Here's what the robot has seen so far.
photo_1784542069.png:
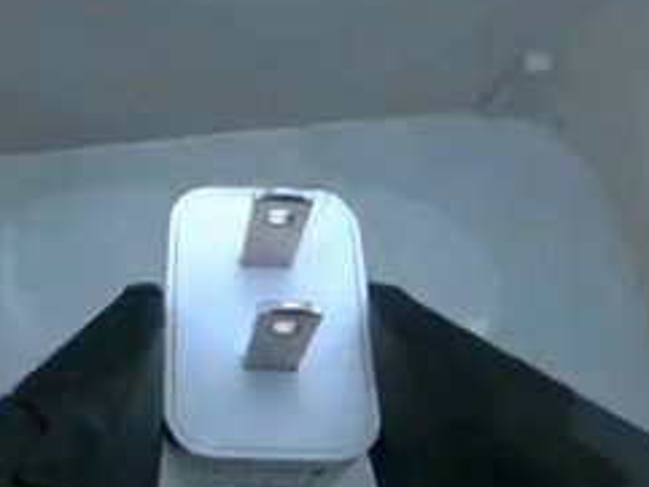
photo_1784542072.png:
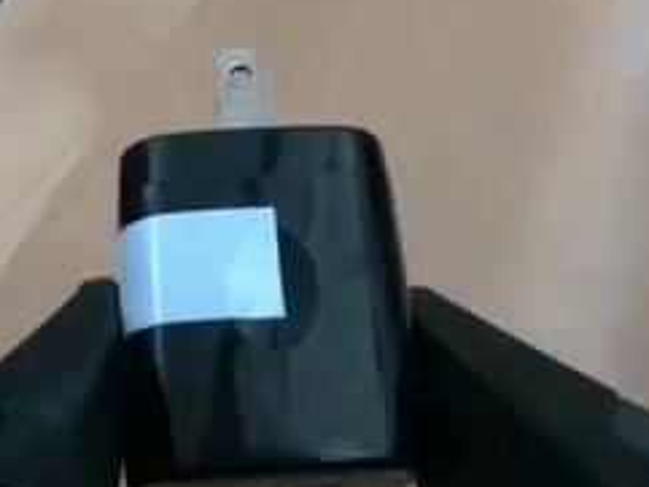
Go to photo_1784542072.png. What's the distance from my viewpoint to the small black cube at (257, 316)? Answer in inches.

It's 3.4 in away.

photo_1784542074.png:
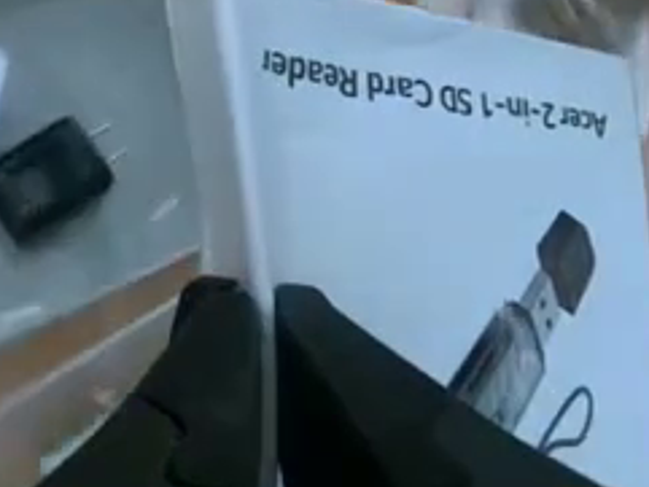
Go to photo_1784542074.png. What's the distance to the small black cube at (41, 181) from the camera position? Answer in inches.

It's roughly 11.9 in from the lens.

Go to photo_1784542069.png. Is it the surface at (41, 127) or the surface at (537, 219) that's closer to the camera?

Closer: the surface at (41, 127)

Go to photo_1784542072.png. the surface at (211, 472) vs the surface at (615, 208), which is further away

The surface at (615, 208), it's more distant.

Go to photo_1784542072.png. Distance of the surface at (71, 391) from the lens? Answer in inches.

Maybe 2.9 in.

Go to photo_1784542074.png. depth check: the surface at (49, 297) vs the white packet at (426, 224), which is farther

Probably the surface at (49, 297).

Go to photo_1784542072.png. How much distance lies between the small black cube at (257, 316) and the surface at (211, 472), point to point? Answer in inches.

Looks like 0.6 in.

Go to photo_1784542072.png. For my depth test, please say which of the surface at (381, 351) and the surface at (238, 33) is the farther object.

I think the surface at (238, 33).

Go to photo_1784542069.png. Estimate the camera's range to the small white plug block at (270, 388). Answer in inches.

The camera is 4.0 in from the small white plug block at (270, 388).

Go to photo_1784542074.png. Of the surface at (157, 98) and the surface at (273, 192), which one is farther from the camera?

The surface at (157, 98), by depth.

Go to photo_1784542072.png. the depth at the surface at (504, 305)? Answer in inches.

Its depth is about 7.4 in.

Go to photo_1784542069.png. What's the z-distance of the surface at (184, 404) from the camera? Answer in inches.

Estimated at 3.9 in.

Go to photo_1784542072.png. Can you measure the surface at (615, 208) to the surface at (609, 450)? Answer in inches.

5.7 in or so.

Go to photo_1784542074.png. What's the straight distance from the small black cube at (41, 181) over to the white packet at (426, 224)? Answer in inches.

Roughly 8.0 in.

